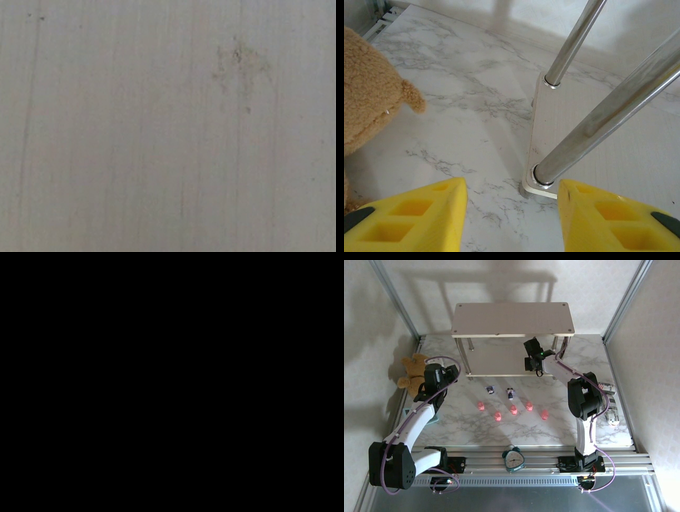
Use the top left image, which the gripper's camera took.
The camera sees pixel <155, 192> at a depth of 112 mm.
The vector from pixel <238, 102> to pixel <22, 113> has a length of 51 mm.
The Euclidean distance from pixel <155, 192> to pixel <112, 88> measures 27 mm.
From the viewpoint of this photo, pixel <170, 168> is 113 mm away.
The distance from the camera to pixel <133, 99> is 117 mm.
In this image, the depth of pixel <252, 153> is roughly 114 mm.
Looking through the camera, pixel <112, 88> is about 117 mm away.
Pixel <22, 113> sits 116 mm from the camera.
